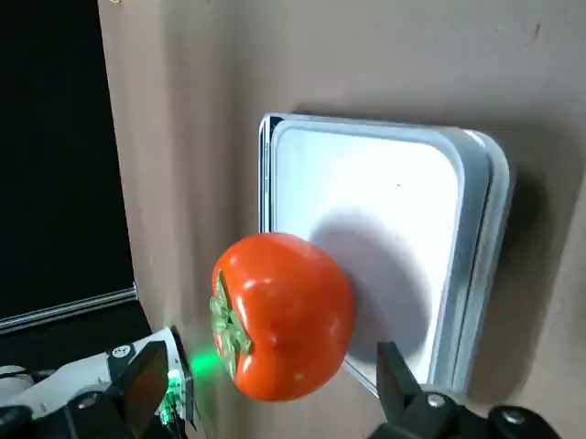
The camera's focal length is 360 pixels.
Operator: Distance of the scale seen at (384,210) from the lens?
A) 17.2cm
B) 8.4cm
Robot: A) 17.2cm
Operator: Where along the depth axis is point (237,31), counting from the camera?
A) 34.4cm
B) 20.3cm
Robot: A) 34.4cm
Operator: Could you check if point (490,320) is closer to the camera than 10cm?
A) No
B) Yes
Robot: A) No
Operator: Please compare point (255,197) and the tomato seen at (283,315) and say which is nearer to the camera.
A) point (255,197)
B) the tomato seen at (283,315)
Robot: B) the tomato seen at (283,315)
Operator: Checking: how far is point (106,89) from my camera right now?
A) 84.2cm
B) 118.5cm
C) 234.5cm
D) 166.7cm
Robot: B) 118.5cm
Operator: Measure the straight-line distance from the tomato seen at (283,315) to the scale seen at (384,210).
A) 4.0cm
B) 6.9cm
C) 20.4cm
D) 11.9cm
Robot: B) 6.9cm
